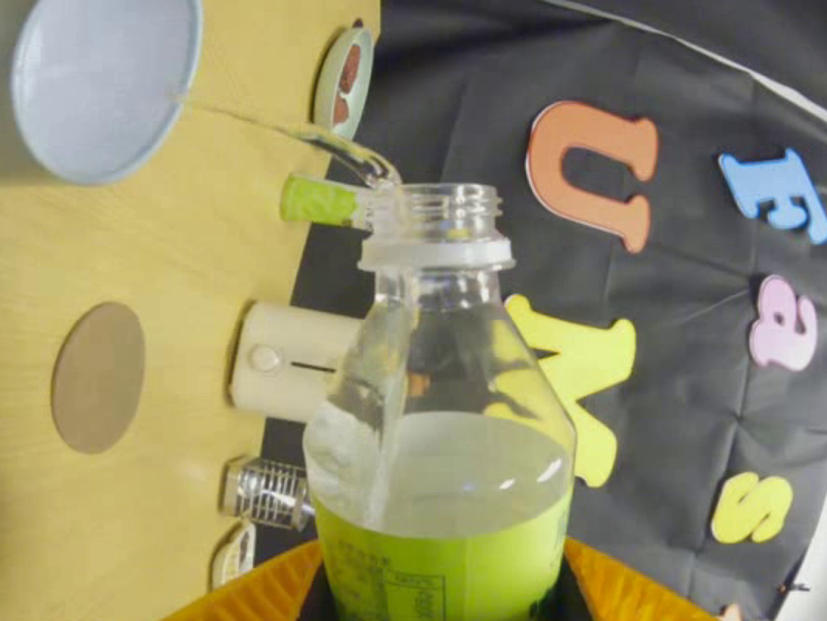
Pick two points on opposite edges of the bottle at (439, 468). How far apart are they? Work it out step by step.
Real size ≈ 5.6 cm
Opposite edges: (307, 468), (571, 468)
Size in the image = 571 − 307 = 264 px
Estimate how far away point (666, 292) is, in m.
0.93
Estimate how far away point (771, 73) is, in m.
0.91
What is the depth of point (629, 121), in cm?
89.8
